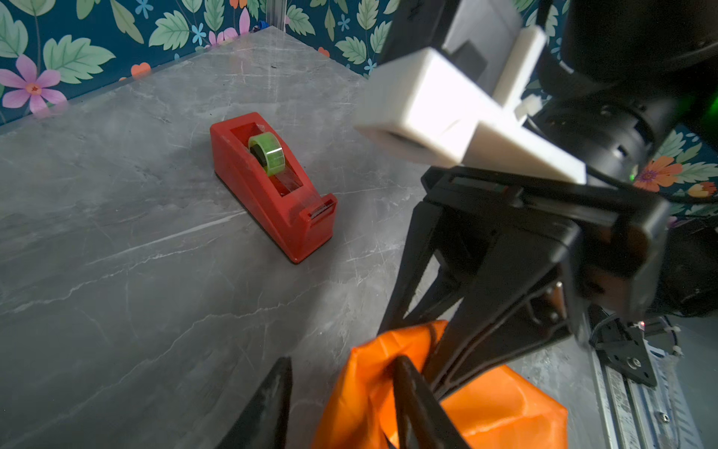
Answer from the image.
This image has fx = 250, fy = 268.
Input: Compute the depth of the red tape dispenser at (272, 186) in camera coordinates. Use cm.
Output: It's 25.0cm away.
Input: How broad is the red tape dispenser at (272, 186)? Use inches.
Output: Just about 3.1in.
